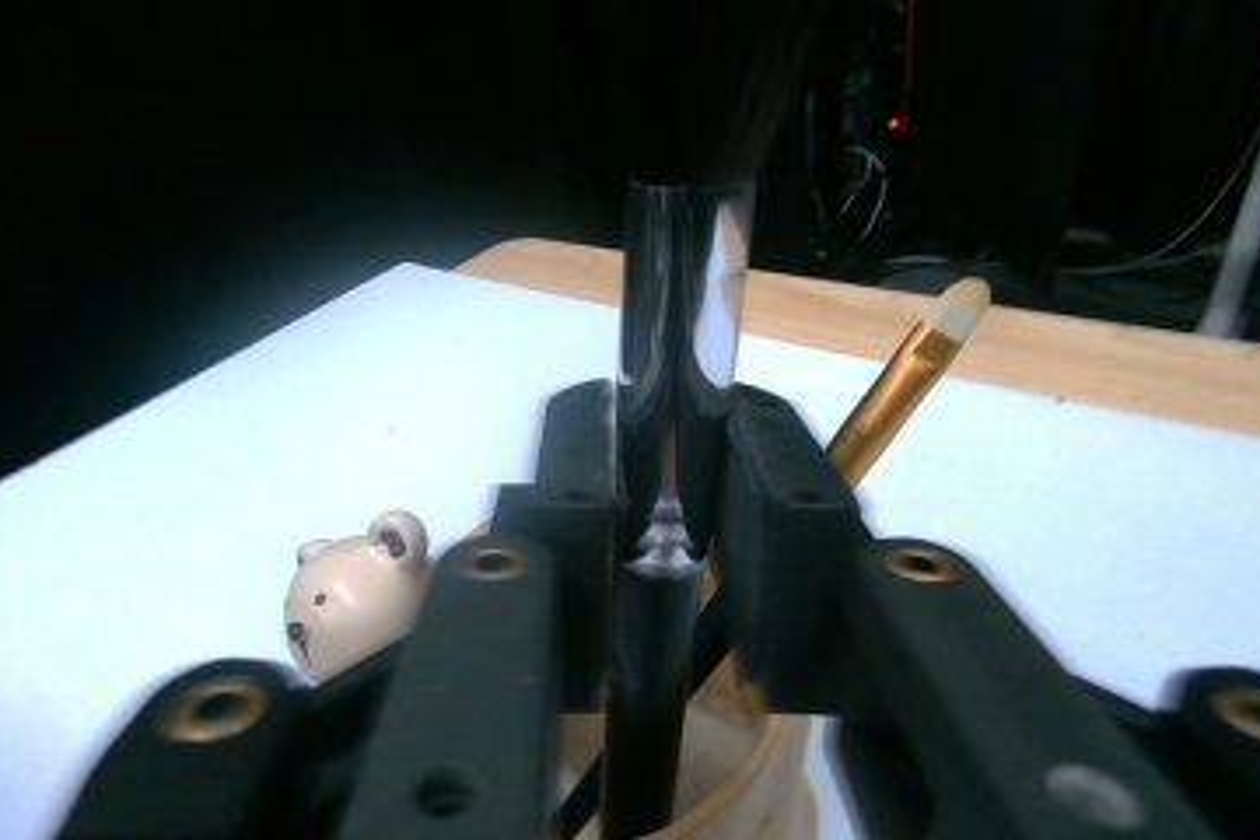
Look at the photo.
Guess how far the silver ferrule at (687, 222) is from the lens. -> Approximately 8.1 centimetres
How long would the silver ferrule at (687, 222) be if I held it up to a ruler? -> Approximately 4.0 centimetres
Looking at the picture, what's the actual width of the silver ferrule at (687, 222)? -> Approximately 1.3 centimetres
